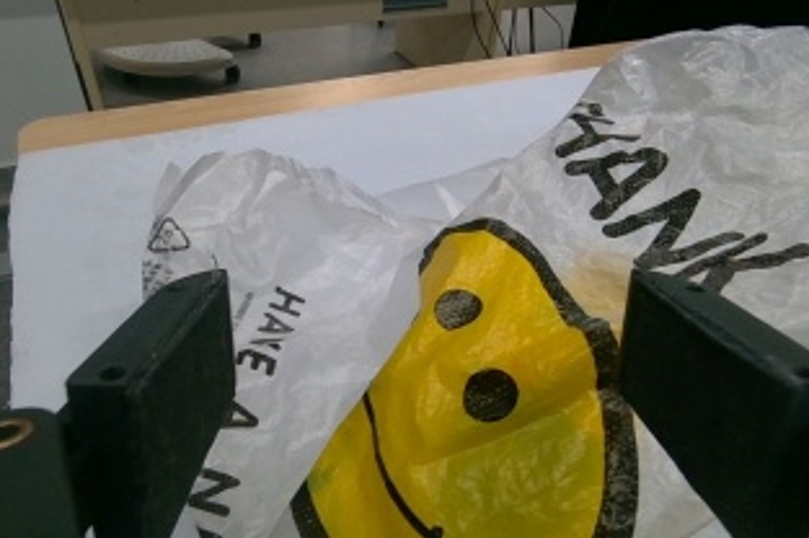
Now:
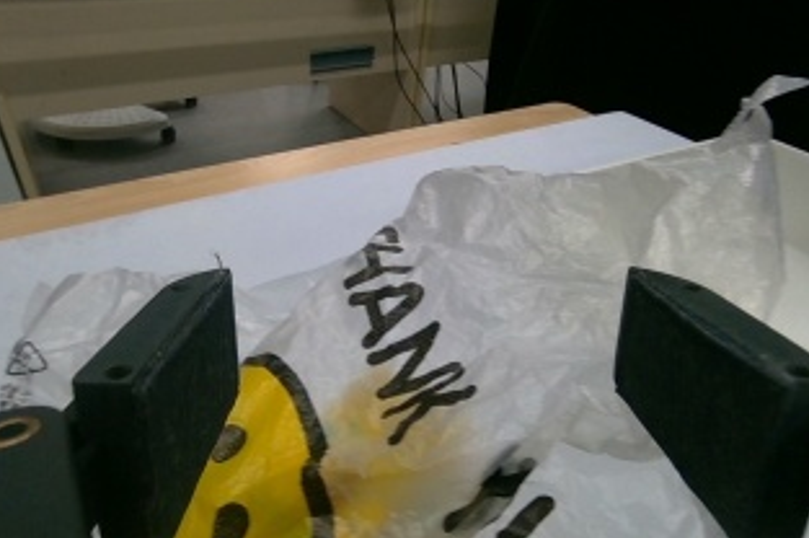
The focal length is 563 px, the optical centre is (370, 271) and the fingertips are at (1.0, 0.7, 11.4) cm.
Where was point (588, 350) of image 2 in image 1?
out of view
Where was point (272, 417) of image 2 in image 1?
[512, 283]
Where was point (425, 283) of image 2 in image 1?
[668, 148]
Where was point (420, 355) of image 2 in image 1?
[676, 226]
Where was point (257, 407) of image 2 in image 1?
[488, 271]
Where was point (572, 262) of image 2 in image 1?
out of view
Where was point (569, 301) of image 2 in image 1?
out of view
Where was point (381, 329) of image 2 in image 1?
[615, 199]
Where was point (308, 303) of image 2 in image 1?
[515, 171]
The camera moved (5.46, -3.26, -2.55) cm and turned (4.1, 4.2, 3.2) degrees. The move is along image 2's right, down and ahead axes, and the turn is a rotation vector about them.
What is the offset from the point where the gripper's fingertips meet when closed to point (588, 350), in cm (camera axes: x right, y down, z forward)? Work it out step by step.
In image 1: out of view, so can't triangulate
Depth by eye: about 15.2 cm
Right of the camera = (x - centre x) * depth / focal length = (588 - 370) * 15.2 / 563 = 5.9 cm
Down from the camera = (y - centre y) * depth / focal length = (350 - 271) * 15.2 / 563 = 2.1 cm
From the fingertips = (right, down, depth) - fingertips = (5.9, 2.1, 15.2) - (1.0, 0.7, 11.4) = (4.9, 1.4, 3.8) cm
Between the fingers? no
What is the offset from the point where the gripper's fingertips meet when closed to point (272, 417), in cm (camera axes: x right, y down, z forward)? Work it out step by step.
In image 1: (512, 283)
Lens distortion: small
Corrected for the turn = (512, 283) rotated by (-4.1, -4.2, -3.2) degrees = (471, 316)
Shift in x = 471 - 272 = 199 px
Pixels from centre = 471 - 370 = 101 px
Depth = (focal length * move right - pixels from centre * move ahead) / shift = (563 * 5.46 - 101 * (-2.55)) / 199 = (3073.98 - (-257.55)) / 199 = 3331.53 / 199 = 16.7 cm
Right of the camera = (x - centre x) * depth / focal length = (272 - 370) * 16.7 / 563 = -2.9 cm
Down from the camera = (y - centre y) * depth / focal length = (417 - 271) * 16.7 / 563 = 4.3 cm
From the fingertips = (right, down, depth) - fingertips = (-2.9, 4.3, 16.7) - (1.0, 0.7, 11.4) = (-3.9, 3.6, 5.3) cm
Between the fingers? no
